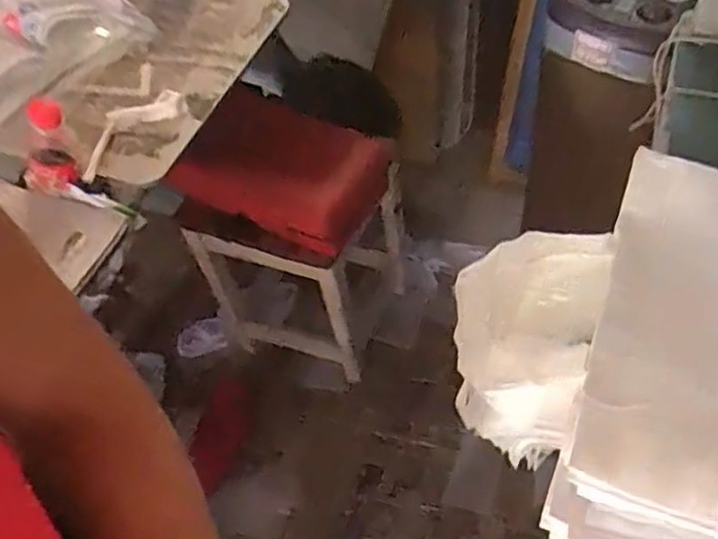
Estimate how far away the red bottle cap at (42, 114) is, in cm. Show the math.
Edge pixels: (25, 113), (62, 113)
Actual span ≈ 3.9 cm
Span in the image = 62 − 25 = 37 px
Focal length ≈ 680 px
Depth = focal length × actual span ÷ span in the image = 680 × 3.9 ÷ 37 = 71.7 cm
